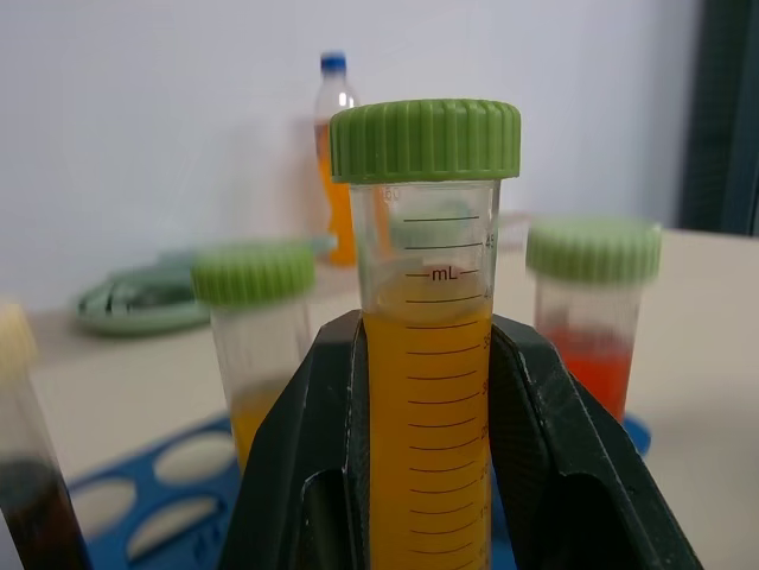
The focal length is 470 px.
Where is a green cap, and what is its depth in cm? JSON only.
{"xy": [425, 139], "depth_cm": 7.4}
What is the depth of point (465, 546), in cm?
9.4
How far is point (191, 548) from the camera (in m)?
0.146
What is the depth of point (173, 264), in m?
0.492
